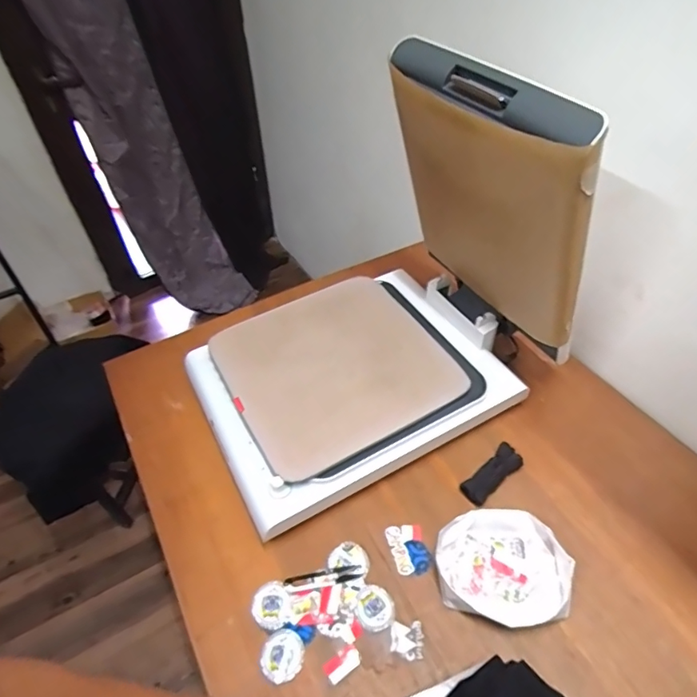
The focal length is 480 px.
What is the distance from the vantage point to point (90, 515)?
1.659 metres

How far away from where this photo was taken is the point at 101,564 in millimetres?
1559

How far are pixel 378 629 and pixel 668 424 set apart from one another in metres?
0.701

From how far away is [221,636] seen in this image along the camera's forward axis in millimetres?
719

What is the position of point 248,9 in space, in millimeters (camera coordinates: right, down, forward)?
(-478, -1630, 2325)

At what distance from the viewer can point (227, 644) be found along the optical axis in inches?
27.93

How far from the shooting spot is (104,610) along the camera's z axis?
147.7 centimetres

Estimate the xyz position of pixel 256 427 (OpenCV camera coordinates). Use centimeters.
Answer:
(-16.3, 13.9, 85.6)

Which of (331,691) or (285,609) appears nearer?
(331,691)

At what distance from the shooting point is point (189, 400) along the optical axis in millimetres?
1038

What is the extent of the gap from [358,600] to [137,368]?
70.0 cm

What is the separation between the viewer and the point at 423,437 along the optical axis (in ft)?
2.796

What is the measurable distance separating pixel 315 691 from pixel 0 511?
62.34 inches

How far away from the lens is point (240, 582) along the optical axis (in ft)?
2.526

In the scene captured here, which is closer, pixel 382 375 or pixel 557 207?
pixel 557 207

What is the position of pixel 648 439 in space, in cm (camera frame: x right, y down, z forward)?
(59.7, 18.0, 96.2)

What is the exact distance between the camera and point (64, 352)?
1349mm

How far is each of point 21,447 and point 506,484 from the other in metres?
1.267

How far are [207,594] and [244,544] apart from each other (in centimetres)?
8.9

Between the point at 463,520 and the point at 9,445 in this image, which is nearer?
the point at 463,520

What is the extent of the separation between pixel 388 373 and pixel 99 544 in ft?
4.143

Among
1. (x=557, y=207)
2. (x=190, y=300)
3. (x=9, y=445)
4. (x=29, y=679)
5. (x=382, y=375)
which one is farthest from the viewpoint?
(x=190, y=300)

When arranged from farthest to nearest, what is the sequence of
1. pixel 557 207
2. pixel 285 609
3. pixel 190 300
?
1. pixel 190 300
2. pixel 285 609
3. pixel 557 207
